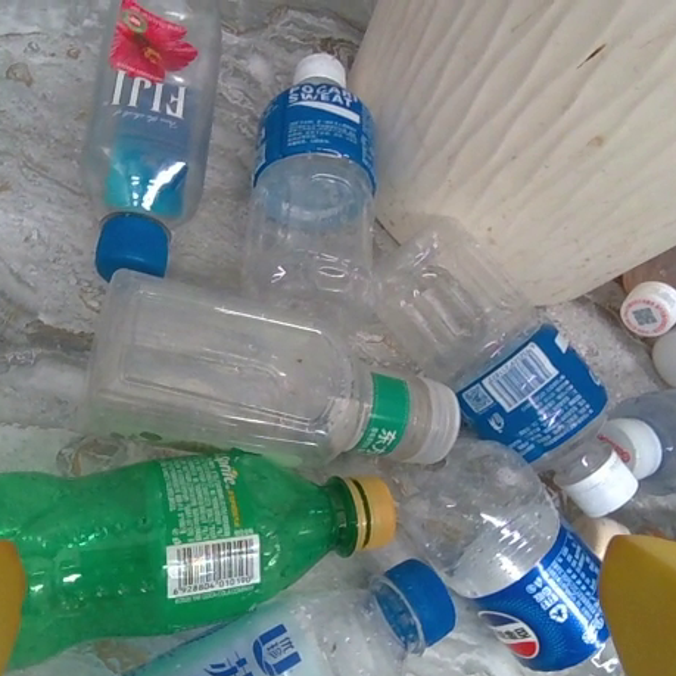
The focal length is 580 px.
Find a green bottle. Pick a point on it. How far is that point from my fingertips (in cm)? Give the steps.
Where the fingertips would meet: pixel (308, 571), depth ≈ 9.3 cm
Green bottle: pixel (146, 554), depth ≈ 18.5 cm
Forward = object depth - fingertip depth = 18.5 - 9.3 = 9.2 cm
Right of the fingertips ≈ -5.1 cm
Down from the fingertips ≈ 2.9 cm
Straight-line distance = sqrt(forward^2 + right^2 + down^2) = sqrt(9.2^2 + (-5.1)^2 + 2.9^2) = 10.9 cm
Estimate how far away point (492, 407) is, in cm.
26.8
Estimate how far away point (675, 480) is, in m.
0.293
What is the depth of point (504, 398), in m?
0.264
